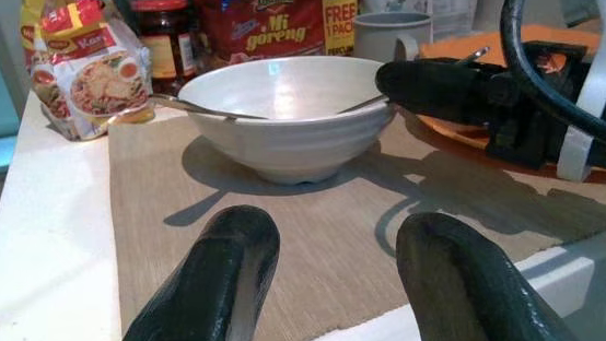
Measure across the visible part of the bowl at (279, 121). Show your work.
Actual size ≈ 12.4 cm
Edges: (199, 130), (393, 109)
Size in pixels = √((393 - 199)² + (130 - 109)²) = 195 px
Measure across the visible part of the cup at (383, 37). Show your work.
Actual size ≈ 7.7 cm
Edges: (354, 37), (431, 37)
Size in pixels = 431 - 354 = 77 px
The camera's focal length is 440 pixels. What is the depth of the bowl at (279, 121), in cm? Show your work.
Distance = focal length · actual size / size in pixels = 440 · 12.4 / 195 = 28.0 cm
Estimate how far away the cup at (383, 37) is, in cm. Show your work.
Distance = focal length · actual size / size in pixels = 440 · 7.7 / 77 = 44.0 cm
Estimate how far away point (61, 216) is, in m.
0.304
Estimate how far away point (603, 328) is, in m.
0.291
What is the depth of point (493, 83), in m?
0.199
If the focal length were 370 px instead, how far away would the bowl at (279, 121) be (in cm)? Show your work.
Distance = focal length · actual size / size in pixels = 370 · 12.4 / 195 = 23.5 cm
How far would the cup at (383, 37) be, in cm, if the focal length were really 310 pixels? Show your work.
Distance = focal length · actual size / size in pixels = 310 · 7.7 / 77 = 31.0 cm
